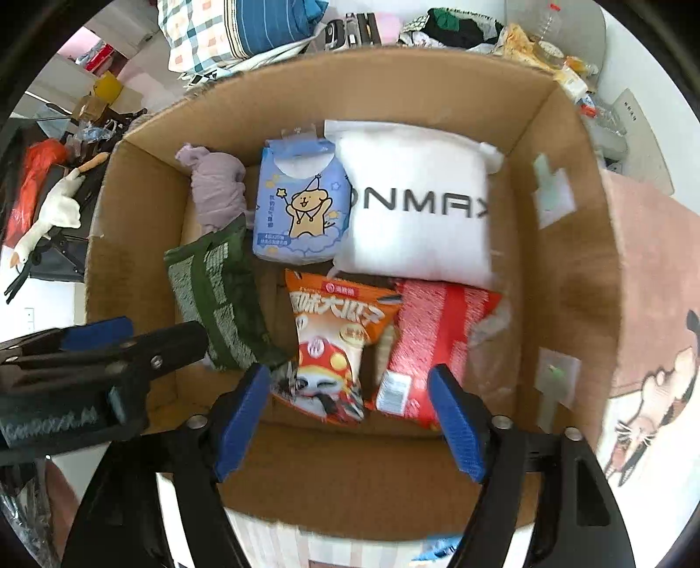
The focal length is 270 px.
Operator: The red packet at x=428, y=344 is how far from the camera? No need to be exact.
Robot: about 147 mm
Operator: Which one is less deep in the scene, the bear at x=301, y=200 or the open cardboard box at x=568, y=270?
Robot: the open cardboard box
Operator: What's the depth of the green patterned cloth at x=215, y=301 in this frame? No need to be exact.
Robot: about 156 mm
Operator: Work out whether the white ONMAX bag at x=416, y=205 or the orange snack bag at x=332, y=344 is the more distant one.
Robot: the orange snack bag
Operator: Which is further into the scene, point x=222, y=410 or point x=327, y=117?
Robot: point x=327, y=117
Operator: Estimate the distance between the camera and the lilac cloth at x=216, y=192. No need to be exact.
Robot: about 179 mm
